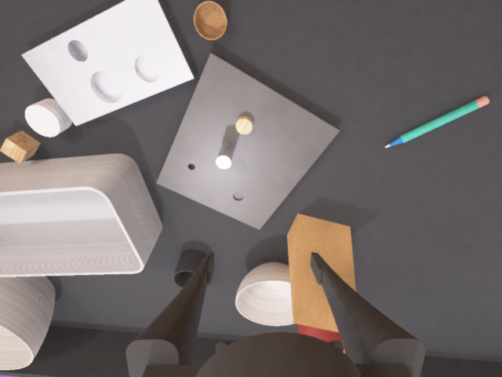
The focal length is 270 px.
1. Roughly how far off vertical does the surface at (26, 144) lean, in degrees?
0
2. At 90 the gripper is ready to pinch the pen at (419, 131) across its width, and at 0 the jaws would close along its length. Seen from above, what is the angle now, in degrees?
34
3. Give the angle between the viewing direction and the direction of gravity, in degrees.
35
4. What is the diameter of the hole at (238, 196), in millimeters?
15
